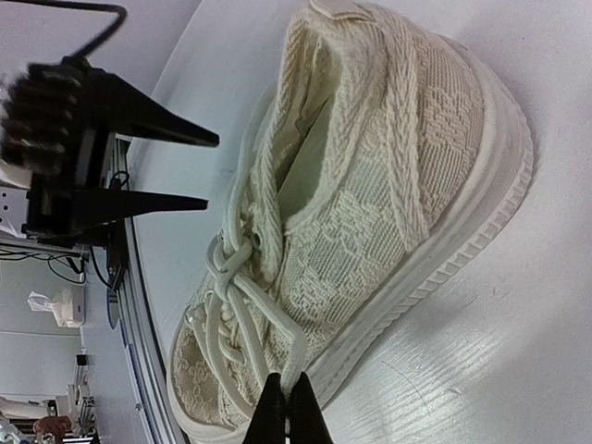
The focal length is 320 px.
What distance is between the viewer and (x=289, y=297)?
0.324ft

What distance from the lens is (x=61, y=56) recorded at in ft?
1.26

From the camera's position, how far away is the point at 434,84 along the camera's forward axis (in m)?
0.07

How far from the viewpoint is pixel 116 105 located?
14.6 centimetres

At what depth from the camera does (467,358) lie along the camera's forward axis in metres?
0.10

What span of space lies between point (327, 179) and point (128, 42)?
52.0 cm

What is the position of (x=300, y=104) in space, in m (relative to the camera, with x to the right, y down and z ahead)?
(0.004, -0.040, 0.103)

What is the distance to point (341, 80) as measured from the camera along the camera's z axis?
0.205 ft

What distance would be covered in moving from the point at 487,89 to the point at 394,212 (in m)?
0.05

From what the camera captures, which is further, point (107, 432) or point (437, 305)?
point (107, 432)

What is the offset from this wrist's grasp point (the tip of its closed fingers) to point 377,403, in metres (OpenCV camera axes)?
(0.039, 0.034, 0.036)

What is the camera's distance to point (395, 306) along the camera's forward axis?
0.374 feet

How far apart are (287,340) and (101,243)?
0.45 meters

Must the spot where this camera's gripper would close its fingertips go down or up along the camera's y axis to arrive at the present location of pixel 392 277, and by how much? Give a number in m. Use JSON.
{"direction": "up", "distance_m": 0.035}

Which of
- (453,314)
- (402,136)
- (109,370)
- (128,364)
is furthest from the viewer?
(109,370)

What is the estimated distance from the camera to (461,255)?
102mm

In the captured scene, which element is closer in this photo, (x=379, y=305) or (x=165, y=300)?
(x=379, y=305)

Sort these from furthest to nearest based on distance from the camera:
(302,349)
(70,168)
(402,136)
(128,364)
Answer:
(128,364), (70,168), (302,349), (402,136)

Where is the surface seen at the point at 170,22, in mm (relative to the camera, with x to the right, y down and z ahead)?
(-192, -324, 424)

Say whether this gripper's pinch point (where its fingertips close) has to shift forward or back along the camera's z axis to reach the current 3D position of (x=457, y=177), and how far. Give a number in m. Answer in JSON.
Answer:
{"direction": "back", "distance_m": 0.021}

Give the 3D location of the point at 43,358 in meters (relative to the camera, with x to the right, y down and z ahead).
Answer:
(-1.326, 0.736, 1.261)

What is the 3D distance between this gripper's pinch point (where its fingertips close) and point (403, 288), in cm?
4.6

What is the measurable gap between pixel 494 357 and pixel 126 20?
0.58 metres

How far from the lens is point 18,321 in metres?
1.18

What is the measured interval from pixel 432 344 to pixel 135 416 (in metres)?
0.41

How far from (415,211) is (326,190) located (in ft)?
0.08
